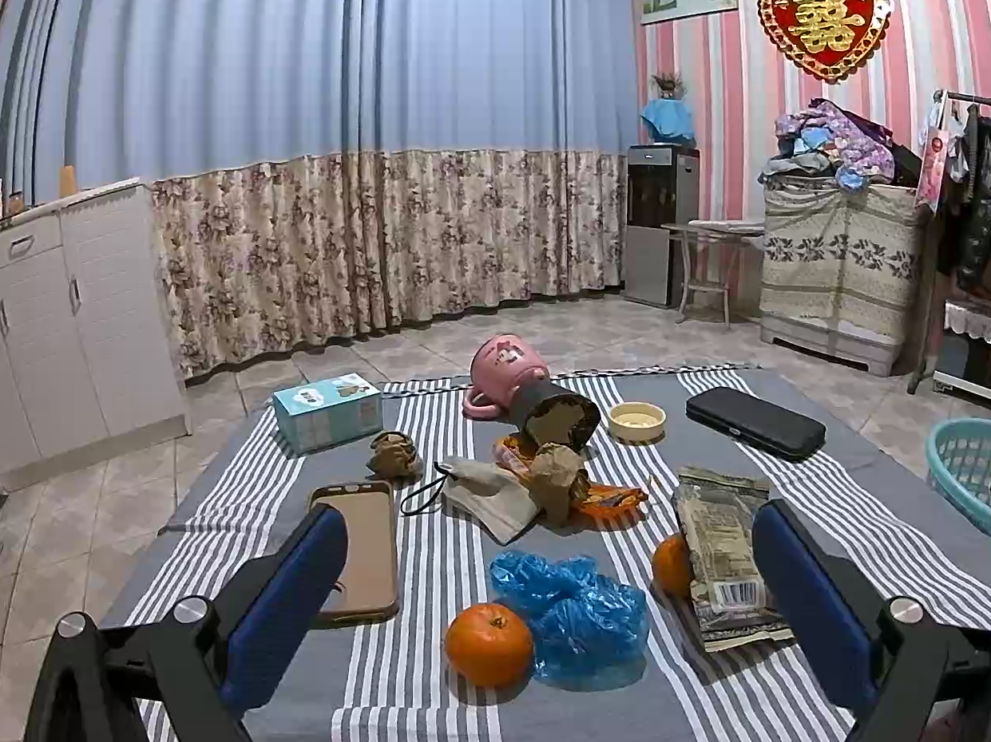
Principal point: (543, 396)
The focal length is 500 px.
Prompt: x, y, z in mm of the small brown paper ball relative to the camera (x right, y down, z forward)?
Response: (-134, 75, 416)

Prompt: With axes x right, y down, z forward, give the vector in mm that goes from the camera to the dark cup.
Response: (9, 46, 469)

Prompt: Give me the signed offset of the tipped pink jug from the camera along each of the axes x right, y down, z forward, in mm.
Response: (-42, 0, 541)

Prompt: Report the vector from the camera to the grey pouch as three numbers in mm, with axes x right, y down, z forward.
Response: (-47, 100, 387)

